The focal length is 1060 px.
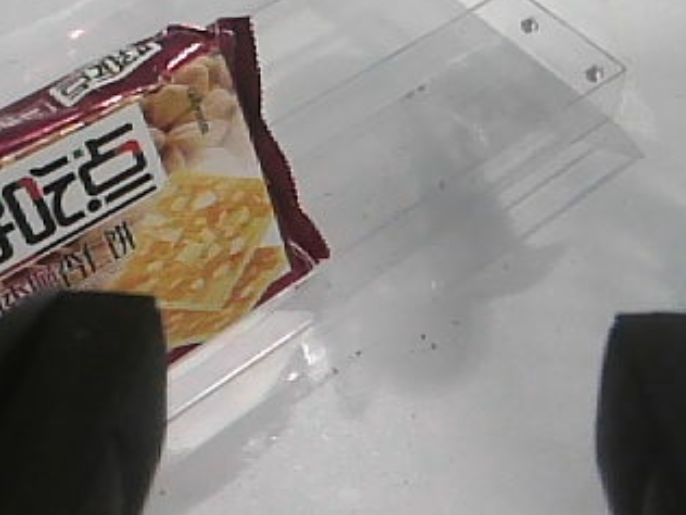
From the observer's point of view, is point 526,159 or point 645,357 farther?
point 526,159

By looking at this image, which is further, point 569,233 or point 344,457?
point 569,233

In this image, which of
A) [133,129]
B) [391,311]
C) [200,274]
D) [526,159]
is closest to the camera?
[133,129]

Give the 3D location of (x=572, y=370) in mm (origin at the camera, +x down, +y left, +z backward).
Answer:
(45, -91, -429)

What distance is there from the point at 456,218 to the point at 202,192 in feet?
0.449

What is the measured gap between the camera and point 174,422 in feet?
1.388

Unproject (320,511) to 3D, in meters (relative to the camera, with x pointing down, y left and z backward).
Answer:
(0.091, 0.008, -0.401)

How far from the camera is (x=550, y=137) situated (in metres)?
0.500

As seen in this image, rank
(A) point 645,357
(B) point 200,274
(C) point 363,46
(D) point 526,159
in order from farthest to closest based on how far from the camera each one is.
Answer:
1. (C) point 363,46
2. (D) point 526,159
3. (B) point 200,274
4. (A) point 645,357

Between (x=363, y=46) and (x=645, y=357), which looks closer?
(x=645, y=357)

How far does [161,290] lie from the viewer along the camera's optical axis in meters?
0.392

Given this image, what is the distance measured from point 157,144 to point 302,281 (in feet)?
0.342

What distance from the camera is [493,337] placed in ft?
1.439

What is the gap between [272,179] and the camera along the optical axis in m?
0.406

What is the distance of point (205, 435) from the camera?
16.53 inches

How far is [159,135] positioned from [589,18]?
28.2 cm

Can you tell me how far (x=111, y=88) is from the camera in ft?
1.162

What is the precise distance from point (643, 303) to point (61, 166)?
0.797 ft

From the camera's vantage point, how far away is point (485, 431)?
1.364 feet

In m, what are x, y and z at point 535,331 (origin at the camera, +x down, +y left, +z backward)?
(0.030, -0.079, -0.440)

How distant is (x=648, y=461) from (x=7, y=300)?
0.958 ft

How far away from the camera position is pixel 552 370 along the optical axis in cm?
42.9

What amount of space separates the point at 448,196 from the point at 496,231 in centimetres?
2.9
